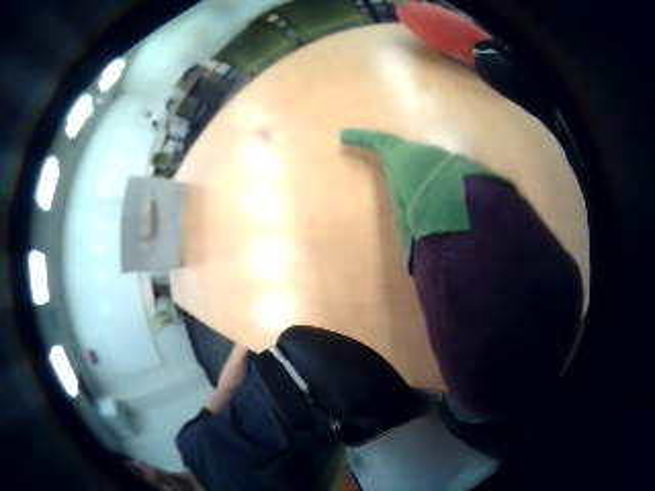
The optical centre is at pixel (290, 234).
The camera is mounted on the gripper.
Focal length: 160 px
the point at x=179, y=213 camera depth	368 millimetres.
